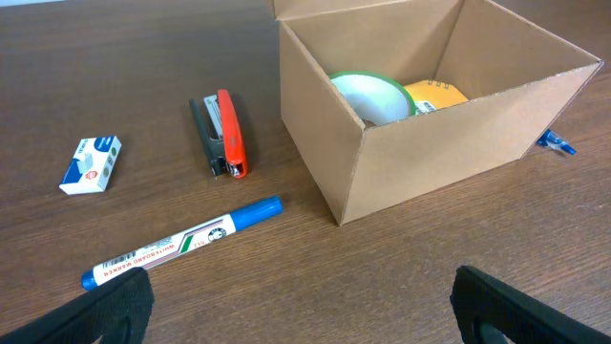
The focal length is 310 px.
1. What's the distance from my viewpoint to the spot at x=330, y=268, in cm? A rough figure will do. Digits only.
22
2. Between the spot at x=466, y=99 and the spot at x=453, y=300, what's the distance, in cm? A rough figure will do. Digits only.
28
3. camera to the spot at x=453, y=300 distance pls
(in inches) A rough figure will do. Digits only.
4
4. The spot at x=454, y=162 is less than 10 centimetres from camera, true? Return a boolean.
False
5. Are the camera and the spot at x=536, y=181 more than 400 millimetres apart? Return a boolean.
False
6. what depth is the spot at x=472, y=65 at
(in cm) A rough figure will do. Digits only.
31
